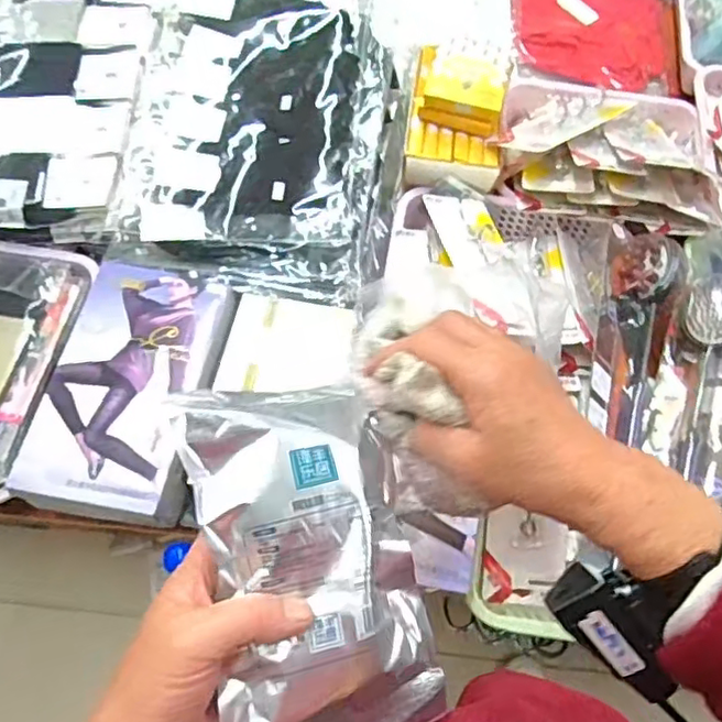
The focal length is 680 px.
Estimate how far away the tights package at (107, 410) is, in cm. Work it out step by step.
Opposite edges: (153, 268), (88, 516)
Physical size ≈ 27.7 cm
Size in the image = √((153 - 88)² + (516 - 268)²) = 256 px
Distance from the camera = focal length × physical size / size in the image = 680 × 27.7 / 256 = 73.6 cm
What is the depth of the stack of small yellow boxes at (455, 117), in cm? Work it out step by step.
Opposite edges: (427, 45), (427, 185)
Physical size ≈ 18.3 cm
Size in the image = 185 - 45 = 140 px
Distance from the camera = focal length × physical size / size in the image = 680 × 18.3 / 140 = 88.9 cm
